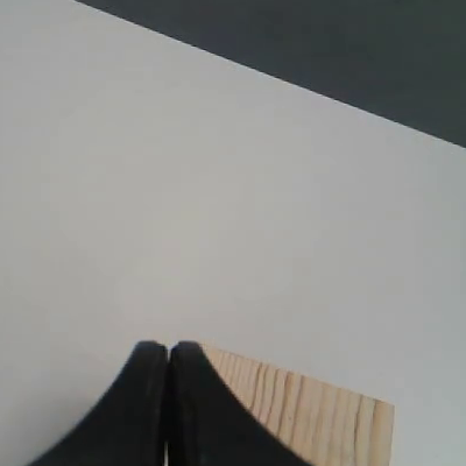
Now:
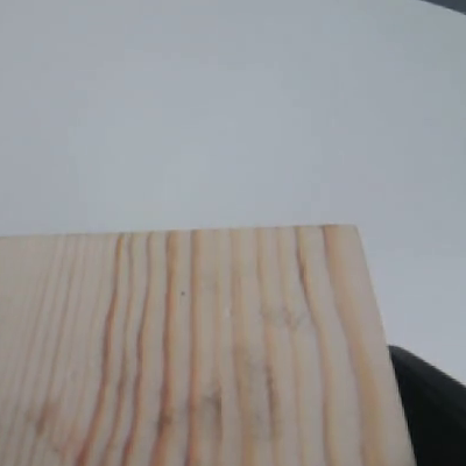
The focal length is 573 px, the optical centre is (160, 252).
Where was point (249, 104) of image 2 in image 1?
[285, 206]
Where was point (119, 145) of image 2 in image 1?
[173, 235]
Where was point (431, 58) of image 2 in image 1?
[441, 175]
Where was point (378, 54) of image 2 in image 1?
[395, 169]
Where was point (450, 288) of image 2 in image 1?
[456, 378]
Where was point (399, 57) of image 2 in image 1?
[413, 173]
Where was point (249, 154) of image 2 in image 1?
[284, 249]
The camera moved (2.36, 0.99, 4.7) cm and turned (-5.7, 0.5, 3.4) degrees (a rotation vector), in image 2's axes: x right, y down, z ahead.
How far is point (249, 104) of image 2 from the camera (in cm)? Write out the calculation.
In image 1: (285, 206)
Lens distortion: small
Corrected for the turn = (285, 206) rotated by (5.7, -0.5, -3.4) degrees = (277, 141)
Shift in y = 141 - 104 = 37 px
Pixels from centre = 141 - 252 = -111 px
Depth = (focal length * move down - pixels from centre * move ahead) / shift = (573 * 0.99 - (-111) * 4.7) / 37 = (567.27 - (-521.7)) / 37 = 1088.97 / 37 = 29.4 cm
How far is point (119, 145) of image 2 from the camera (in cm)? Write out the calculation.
In image 1: (173, 235)
Lens distortion: small
Corrected for the turn = (173, 235) rotated by (5.7, -0.5, -3.4) degrees = (165, 177)
Shift in x = 165 - 119 = 46 px
Pixels from centre = 165 - 160 = 5 px
Depth = (focal length * move right - pixels from centre * move ahead) / shift = (573 * 2.36 - 5 * 4.7) / 46 = (1352.28 - 23.5) / 46 = 1328.78 / 46 = 28.9 cm
